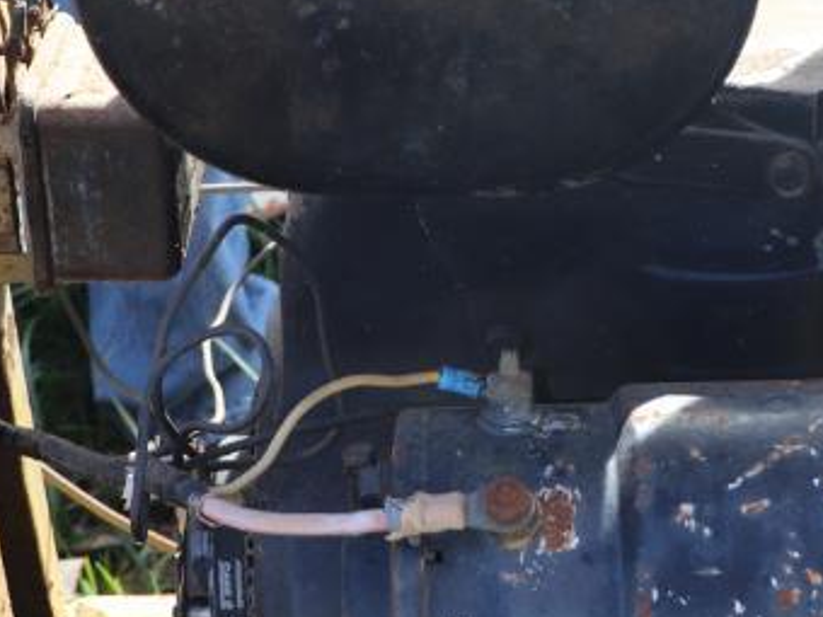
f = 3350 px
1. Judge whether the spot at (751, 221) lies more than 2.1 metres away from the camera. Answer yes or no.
No
